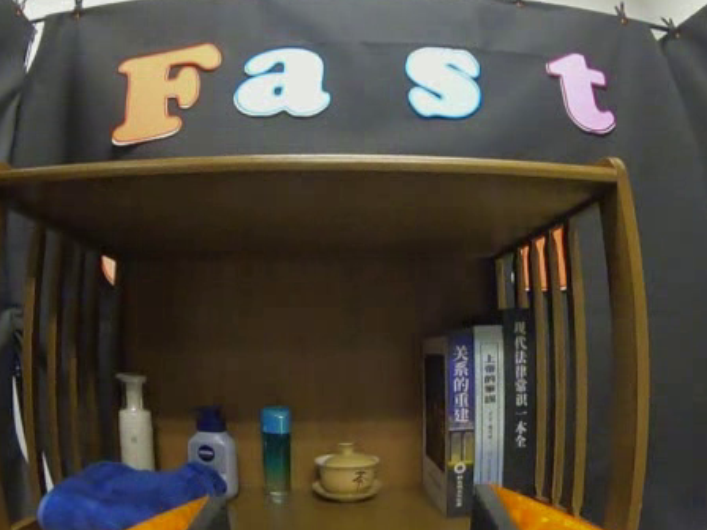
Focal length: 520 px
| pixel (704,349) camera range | 1.091 m |
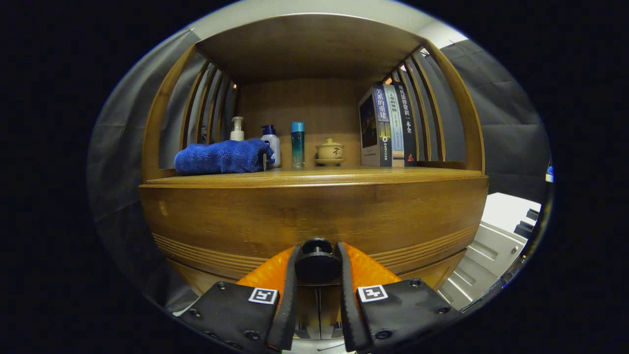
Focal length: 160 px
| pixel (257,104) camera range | 0.478 m |
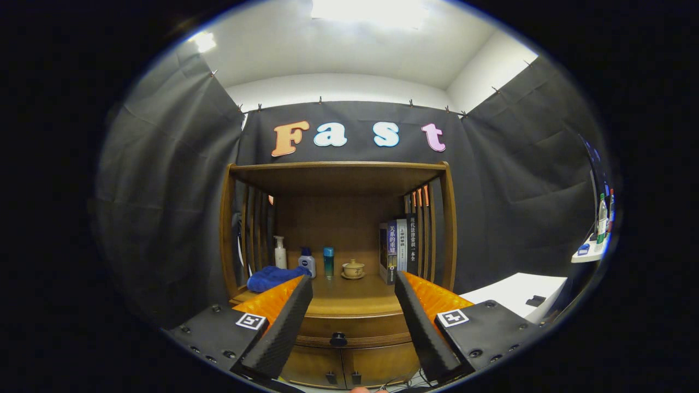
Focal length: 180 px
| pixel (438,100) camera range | 1.712 m |
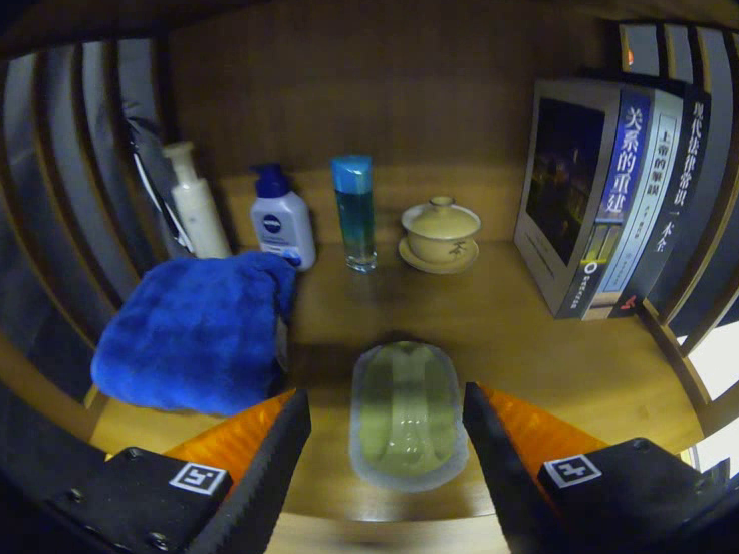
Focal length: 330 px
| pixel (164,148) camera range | 0.287 m |
